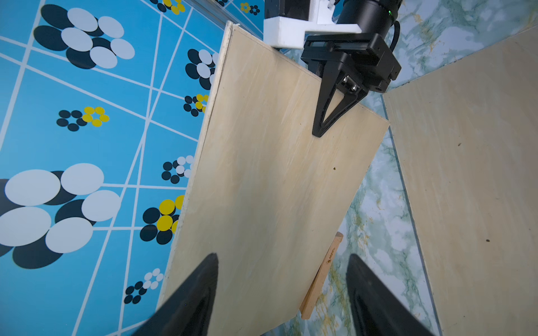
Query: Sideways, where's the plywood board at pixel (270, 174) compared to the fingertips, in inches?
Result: left by 0.3 in
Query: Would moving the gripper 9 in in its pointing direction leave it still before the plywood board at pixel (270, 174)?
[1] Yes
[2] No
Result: 2
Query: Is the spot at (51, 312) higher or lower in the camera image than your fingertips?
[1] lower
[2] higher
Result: 1
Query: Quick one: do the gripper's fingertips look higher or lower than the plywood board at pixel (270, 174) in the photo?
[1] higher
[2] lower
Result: 2
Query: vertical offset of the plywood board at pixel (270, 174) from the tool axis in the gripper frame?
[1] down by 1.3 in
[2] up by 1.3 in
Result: 1
